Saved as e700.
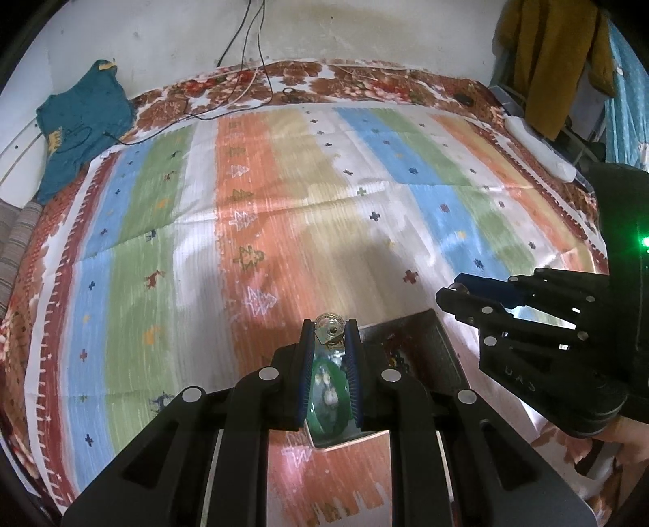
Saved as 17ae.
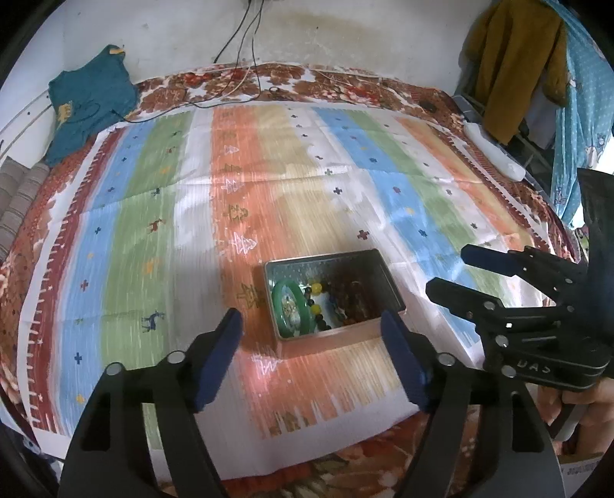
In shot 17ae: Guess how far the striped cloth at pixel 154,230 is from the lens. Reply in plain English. The striped cloth at pixel 154,230 appears at a camera distance of 0.312 meters.
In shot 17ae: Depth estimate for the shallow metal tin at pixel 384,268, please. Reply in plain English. Along the camera's viewing axis, the shallow metal tin at pixel 384,268 is 0.270 meters out.
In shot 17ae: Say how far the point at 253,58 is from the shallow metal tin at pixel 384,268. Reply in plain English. From the point at 253,58 to the shallow metal tin at pixel 384,268 it is 1.051 meters.
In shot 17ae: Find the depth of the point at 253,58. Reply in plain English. The camera depth at the point at 253,58 is 0.747 meters.
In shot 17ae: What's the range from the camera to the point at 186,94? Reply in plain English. The estimated depth of the point at 186,94 from the camera is 0.623 meters.
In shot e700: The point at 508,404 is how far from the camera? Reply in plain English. The camera depth at the point at 508,404 is 0.200 meters.
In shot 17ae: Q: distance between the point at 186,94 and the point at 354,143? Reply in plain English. Going straight from the point at 186,94 to the point at 354,143 covers 0.640 meters.
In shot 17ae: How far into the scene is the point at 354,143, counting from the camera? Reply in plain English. In camera coordinates, the point at 354,143 has a depth of 0.564 meters.
